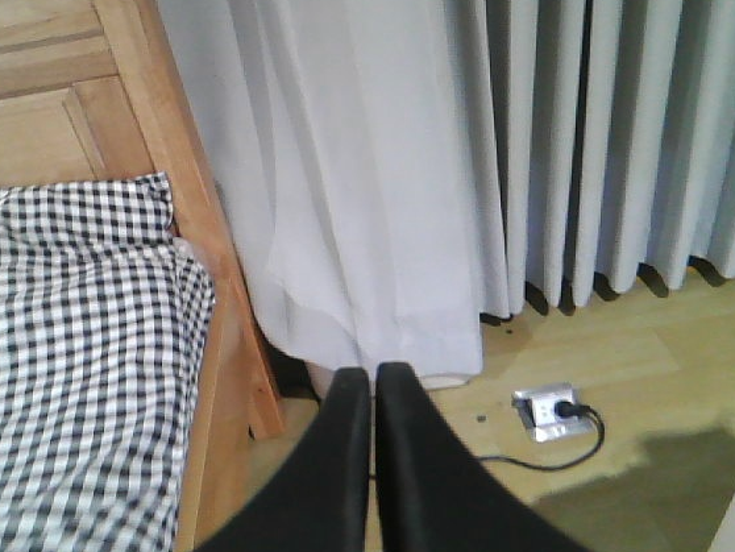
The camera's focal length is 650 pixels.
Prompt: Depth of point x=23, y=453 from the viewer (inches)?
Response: 25.5in.

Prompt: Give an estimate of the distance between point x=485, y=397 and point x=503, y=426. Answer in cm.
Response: 7.9cm.

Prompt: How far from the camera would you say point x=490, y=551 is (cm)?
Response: 6.6cm.

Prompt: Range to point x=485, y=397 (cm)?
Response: 134.0cm.

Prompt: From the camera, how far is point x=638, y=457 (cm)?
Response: 118.8cm.

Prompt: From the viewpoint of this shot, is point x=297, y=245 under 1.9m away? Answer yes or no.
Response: Yes.

